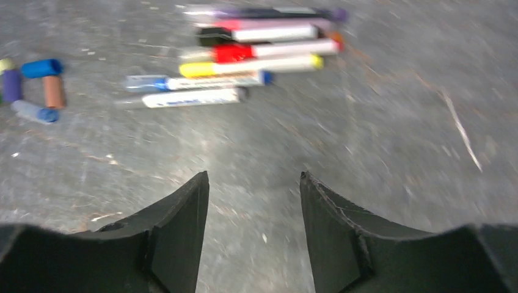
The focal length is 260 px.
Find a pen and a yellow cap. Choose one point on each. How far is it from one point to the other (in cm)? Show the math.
Pen: pixel (212, 36), depth ≈ 22.6 cm
Yellow cap: pixel (191, 69), depth ≈ 23.5 cm
Gap in the image plane ≈ 3.3 cm
Depth gap = 23.5 - 22.6 = 0.9 cm
Distance = √(gap in the image plane² + depth gap²) = √(3.3² + 0.9²) = 3.4 cm
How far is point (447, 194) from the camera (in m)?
0.217
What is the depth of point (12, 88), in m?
0.263
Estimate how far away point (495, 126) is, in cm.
21.2
